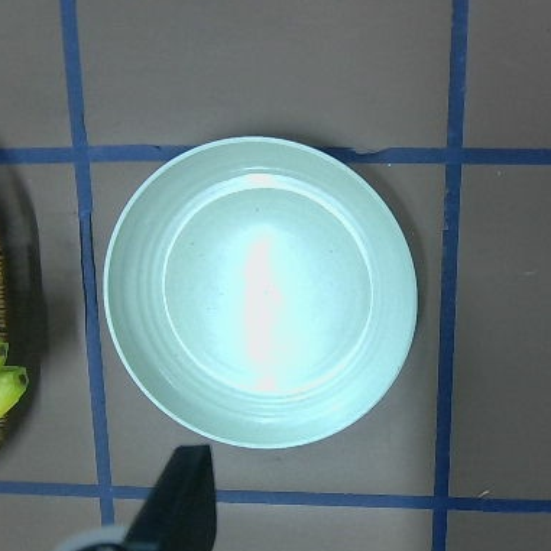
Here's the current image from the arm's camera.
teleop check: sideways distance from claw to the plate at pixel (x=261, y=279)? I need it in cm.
Seen from the wrist camera, the plate is offset from the fingertips by 8.6 centimetres left.
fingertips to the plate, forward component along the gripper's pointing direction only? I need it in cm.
Projected onto the approach axis, the distance from the fingertips to the plate comes to 27.7 centimetres.
